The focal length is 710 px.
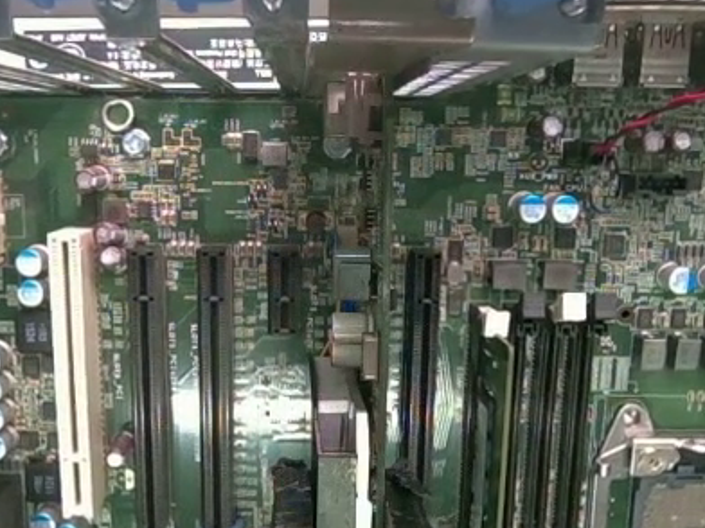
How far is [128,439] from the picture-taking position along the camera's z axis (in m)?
0.214

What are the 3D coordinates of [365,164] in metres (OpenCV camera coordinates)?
(0.004, -0.029, 0.208)

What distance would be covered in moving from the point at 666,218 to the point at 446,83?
98mm

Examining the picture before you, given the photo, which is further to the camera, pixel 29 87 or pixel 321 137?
pixel 321 137

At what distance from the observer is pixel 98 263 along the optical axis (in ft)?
0.675

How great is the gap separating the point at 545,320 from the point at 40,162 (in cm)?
15.6

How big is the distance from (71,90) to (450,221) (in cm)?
11.5

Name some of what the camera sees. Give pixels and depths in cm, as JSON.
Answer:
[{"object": "green motherboard", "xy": [189, 189], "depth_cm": 20.6}]

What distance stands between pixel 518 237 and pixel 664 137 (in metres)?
0.048

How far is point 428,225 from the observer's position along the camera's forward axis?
0.212m

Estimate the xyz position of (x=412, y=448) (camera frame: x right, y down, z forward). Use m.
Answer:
(0.018, 0.057, 0.219)

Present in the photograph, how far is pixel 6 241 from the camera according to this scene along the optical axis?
20.3cm

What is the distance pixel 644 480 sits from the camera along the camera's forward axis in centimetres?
22.7

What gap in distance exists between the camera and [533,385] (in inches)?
8.65

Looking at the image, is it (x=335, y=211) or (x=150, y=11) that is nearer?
(x=150, y=11)

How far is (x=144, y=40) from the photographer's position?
99mm

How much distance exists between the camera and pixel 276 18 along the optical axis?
0.317 feet

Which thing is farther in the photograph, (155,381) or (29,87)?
(155,381)
